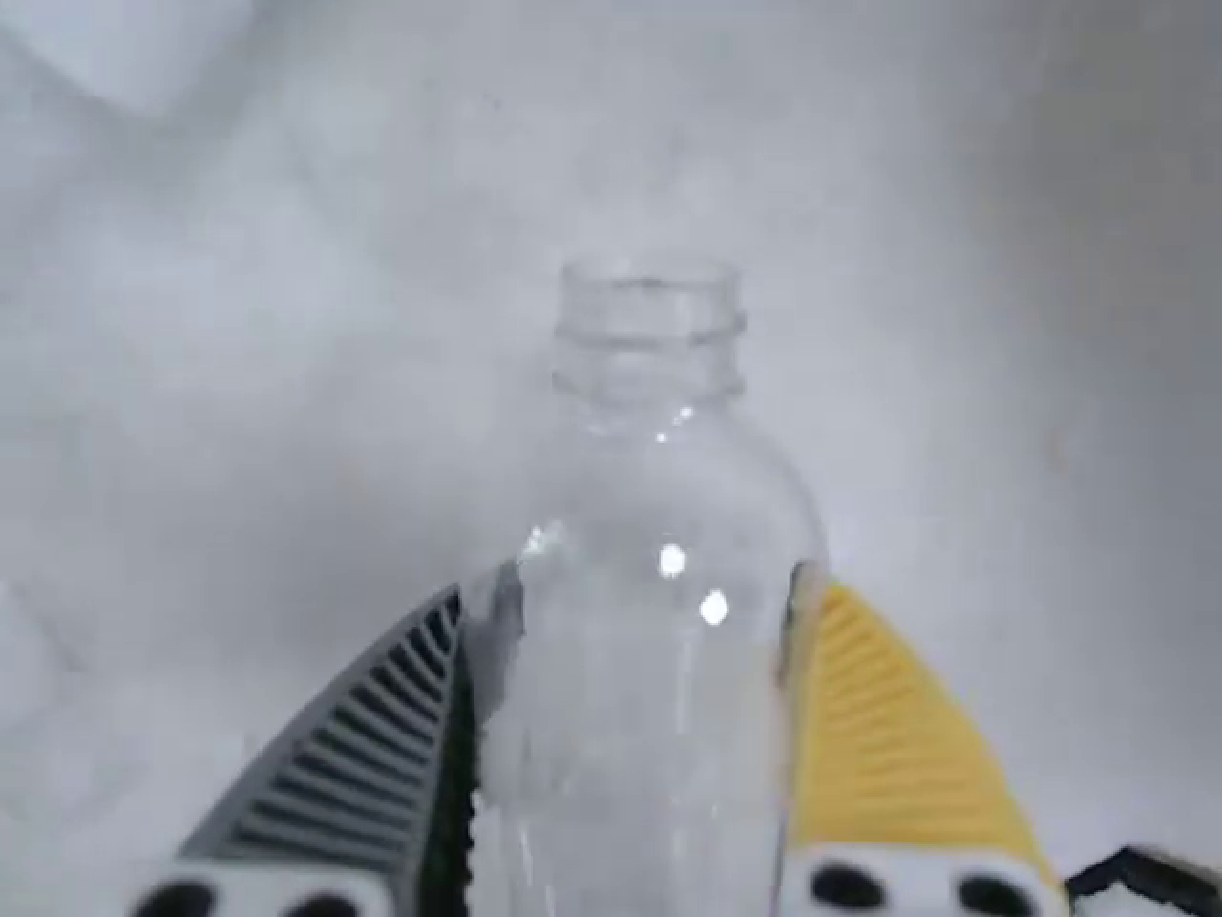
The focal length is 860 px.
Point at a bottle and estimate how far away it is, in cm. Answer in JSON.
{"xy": [673, 577], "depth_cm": 14.2}
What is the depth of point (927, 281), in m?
0.12
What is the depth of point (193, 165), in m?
0.12
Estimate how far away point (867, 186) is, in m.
0.12
